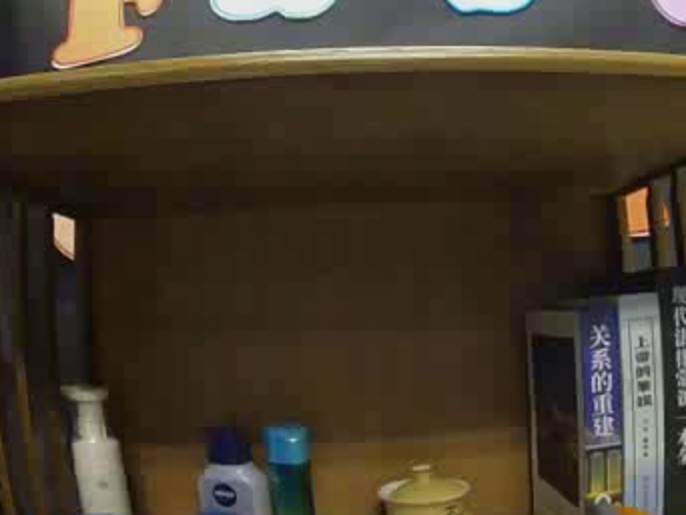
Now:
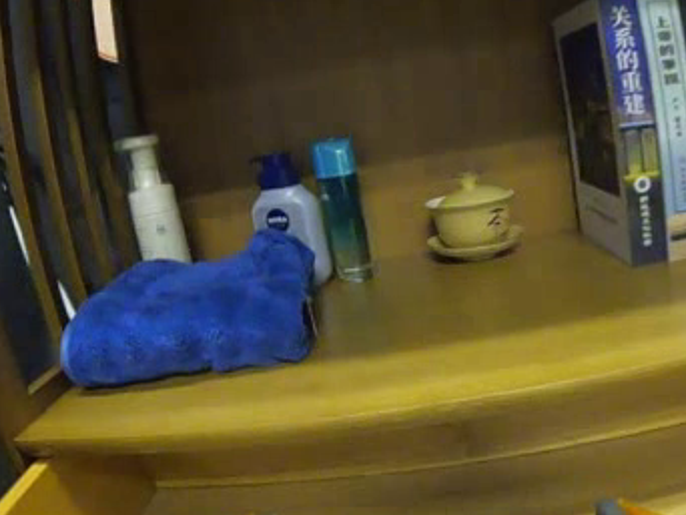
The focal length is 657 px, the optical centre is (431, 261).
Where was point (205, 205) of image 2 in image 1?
[151, 456]
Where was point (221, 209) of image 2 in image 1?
[167, 462]
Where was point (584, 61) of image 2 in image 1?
[556, 369]
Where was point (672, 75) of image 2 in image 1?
[646, 397]
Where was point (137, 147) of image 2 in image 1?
[84, 399]
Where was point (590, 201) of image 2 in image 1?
[548, 499]
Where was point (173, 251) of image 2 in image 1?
[114, 507]
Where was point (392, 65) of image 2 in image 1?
[355, 337]
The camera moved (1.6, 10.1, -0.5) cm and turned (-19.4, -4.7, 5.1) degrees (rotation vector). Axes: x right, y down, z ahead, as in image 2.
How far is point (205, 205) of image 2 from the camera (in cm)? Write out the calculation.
Same point in image 1: (151, 456)
Lens distortion: too large to triangulate
Depth by eye ≈ 66.7 cm
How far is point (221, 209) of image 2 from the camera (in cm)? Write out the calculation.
Same point in image 1: (167, 462)
Lens distortion: too large to triangulate
Depth by eye ≈ 66.9 cm
